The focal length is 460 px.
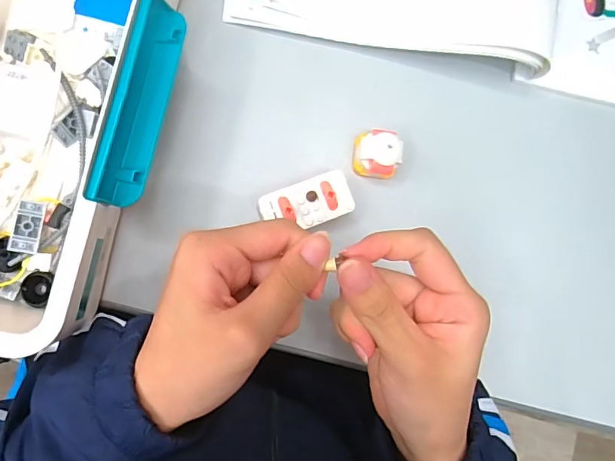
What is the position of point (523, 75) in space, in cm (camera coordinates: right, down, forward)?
(17.1, -12.3, 37.1)

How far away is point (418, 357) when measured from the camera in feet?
0.724

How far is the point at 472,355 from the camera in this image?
23.2cm

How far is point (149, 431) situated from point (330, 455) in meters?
0.132

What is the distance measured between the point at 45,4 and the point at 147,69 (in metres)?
0.112

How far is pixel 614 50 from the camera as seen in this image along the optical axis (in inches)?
15.49

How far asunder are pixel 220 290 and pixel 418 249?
9.9 centimetres

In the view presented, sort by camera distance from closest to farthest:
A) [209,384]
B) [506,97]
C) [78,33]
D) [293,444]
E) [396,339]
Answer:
[209,384] → [396,339] → [293,444] → [78,33] → [506,97]

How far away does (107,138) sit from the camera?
246 mm

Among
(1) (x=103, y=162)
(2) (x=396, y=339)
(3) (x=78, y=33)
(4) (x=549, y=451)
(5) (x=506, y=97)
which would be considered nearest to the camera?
(2) (x=396, y=339)

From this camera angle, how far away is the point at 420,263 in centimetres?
23.1

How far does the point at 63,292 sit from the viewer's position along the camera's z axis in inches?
9.16

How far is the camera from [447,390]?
0.748 feet

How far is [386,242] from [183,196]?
6.41 inches

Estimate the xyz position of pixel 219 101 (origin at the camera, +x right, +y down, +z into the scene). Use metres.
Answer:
(-0.064, -0.094, 0.331)

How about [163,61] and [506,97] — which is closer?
[163,61]

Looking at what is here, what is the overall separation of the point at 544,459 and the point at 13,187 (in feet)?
3.884

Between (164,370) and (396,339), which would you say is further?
(396,339)

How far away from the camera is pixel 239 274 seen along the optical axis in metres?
0.212

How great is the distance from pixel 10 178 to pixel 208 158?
12.7cm

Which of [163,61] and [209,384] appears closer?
[209,384]

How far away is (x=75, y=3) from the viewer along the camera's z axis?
1.005 ft

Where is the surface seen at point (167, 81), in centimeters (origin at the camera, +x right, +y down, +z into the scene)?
(-8.2, -8.8, 26.6)
